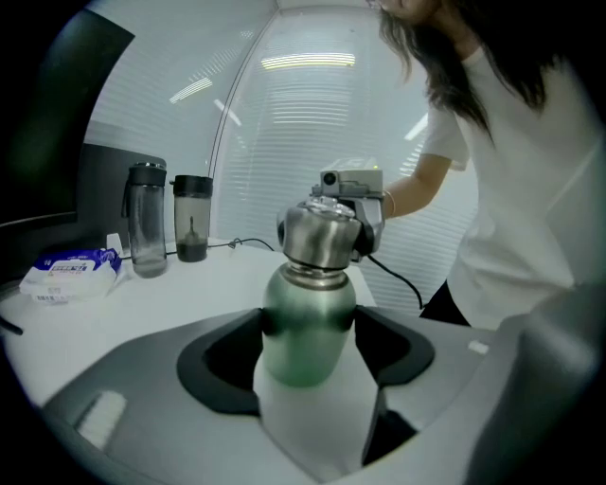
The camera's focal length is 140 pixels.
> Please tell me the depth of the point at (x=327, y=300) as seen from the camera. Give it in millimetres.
90 millimetres
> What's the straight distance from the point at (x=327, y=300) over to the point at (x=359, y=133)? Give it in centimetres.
54.4 centimetres
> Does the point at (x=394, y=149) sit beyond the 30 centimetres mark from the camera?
yes
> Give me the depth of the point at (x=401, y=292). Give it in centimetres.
50.3 centimetres
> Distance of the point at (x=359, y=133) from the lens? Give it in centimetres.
40.5 centimetres
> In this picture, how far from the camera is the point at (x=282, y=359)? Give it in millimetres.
96 millimetres
